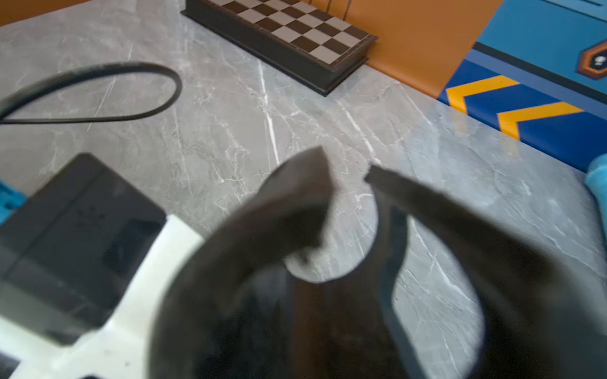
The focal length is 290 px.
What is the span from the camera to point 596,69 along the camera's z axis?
17.28 inches

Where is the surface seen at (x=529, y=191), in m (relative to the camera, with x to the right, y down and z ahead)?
(0.281, 0.003, 0.417)

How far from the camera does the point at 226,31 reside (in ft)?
1.535

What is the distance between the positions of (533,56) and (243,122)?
1.347ft

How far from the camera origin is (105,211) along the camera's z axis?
58mm

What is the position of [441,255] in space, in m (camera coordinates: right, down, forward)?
(0.136, 0.063, 0.318)

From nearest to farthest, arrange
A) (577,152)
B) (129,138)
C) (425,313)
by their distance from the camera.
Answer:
(425,313) → (129,138) → (577,152)

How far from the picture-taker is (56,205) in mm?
51

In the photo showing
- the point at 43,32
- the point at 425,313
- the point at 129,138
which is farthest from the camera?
the point at 43,32

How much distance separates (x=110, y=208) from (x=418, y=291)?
282 mm

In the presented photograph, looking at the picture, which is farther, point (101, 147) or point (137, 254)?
point (101, 147)

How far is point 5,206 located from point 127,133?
0.292 metres

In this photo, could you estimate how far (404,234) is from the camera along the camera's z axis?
8.8 centimetres

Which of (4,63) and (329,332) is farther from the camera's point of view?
(4,63)

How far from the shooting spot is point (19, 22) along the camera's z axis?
37.8 centimetres

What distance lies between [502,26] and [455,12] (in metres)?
0.063

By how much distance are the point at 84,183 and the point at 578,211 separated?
523 mm

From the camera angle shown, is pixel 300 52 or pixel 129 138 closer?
pixel 129 138

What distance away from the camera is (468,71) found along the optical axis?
0.501 metres

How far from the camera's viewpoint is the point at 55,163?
0.848 ft

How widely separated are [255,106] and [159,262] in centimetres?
35.1

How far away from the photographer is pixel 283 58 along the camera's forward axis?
444mm

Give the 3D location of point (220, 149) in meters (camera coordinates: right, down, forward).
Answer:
(-0.100, -0.044, 0.326)
